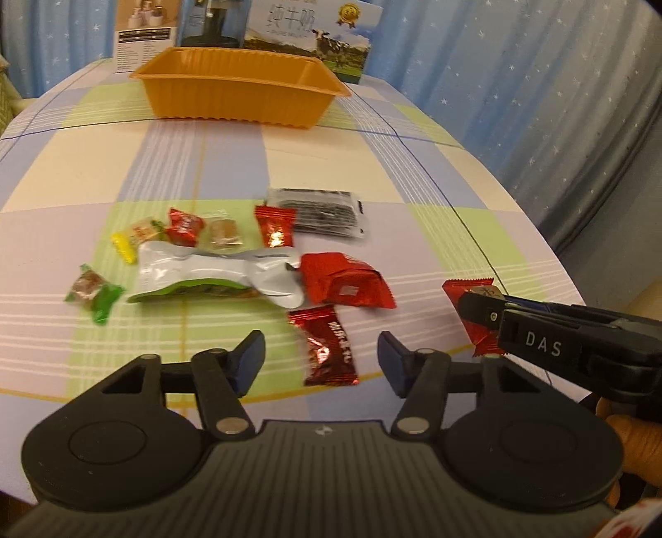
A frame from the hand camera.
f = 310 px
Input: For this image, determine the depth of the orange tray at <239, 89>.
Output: That's 30.8 centimetres.
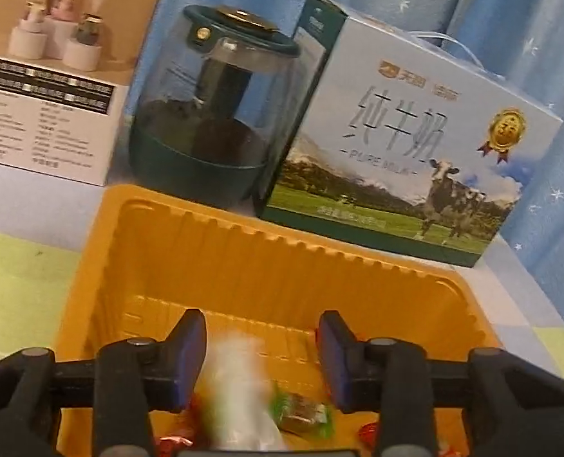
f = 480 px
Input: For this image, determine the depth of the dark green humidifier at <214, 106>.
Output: That's 35.7 centimetres.
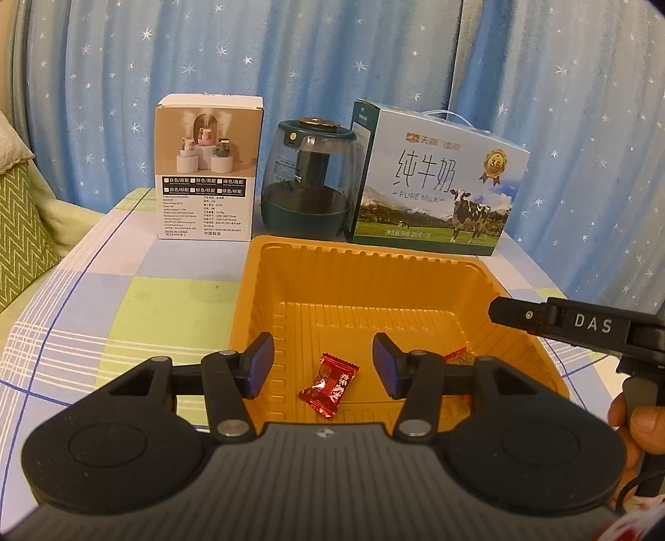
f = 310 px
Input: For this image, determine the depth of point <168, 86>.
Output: That's 61.0 centimetres.
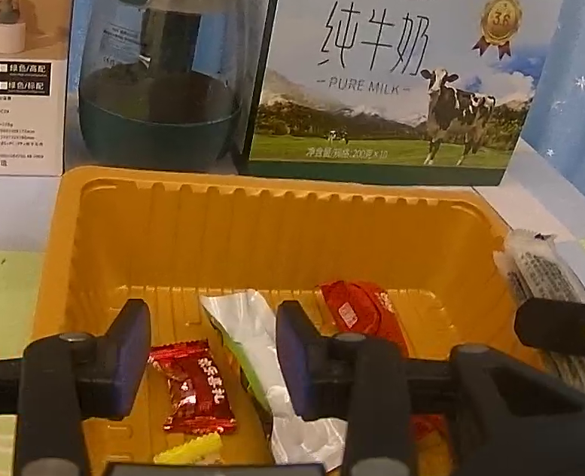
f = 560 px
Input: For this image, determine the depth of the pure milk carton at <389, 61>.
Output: That's 42.0 centimetres.
